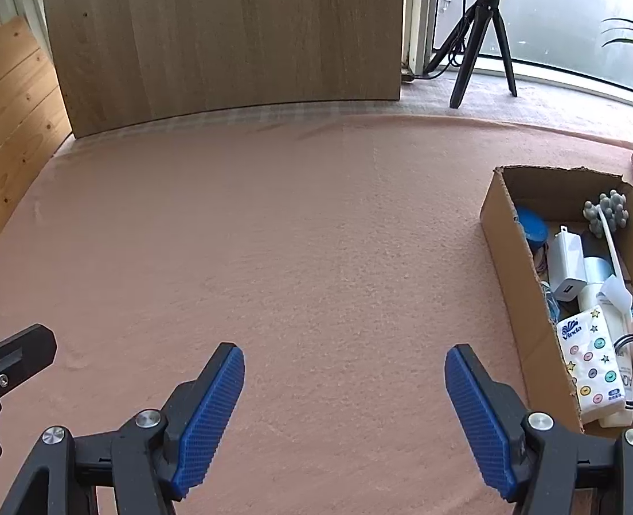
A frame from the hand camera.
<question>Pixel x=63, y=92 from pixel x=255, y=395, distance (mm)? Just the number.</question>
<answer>573</answer>
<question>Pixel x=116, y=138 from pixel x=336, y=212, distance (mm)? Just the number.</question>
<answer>390</answer>
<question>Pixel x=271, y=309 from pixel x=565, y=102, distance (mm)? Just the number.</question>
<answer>595</answer>
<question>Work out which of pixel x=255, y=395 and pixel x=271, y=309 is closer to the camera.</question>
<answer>pixel x=255, y=395</answer>
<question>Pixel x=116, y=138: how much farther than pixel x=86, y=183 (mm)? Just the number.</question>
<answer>63</answer>
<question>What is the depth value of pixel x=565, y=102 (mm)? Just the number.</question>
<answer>465</answer>
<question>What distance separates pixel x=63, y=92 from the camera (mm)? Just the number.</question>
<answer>436</answer>
